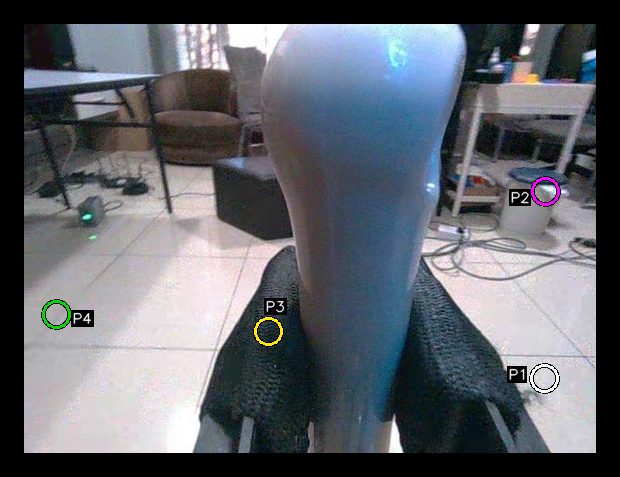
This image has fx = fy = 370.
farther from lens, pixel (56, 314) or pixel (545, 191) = Pixel (545, 191).
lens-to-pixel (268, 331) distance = 6.2 centimetres.
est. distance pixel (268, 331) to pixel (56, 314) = 129.9 centimetres.
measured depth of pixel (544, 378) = 91.8 centimetres.
